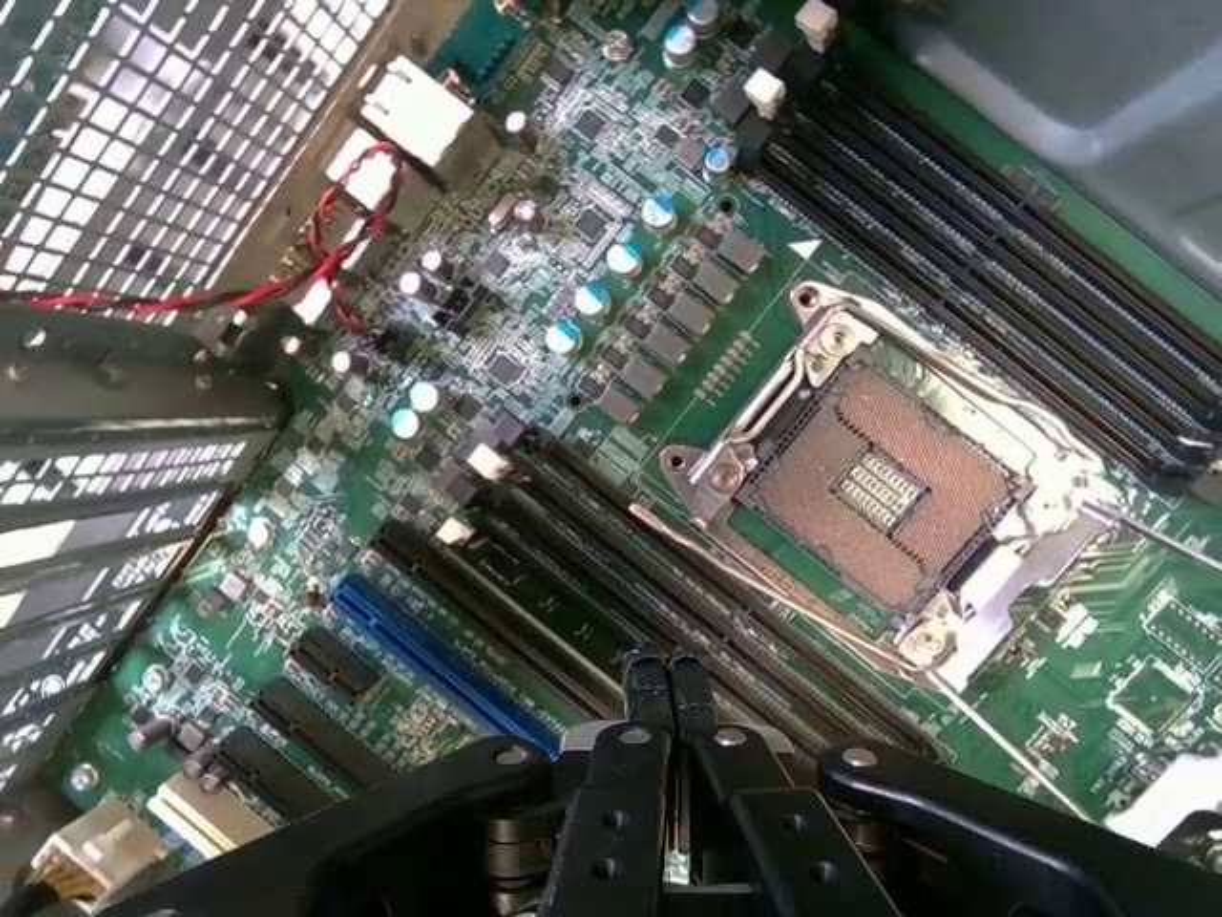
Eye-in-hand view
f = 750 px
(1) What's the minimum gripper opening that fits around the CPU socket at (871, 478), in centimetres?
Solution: about 6.1 cm
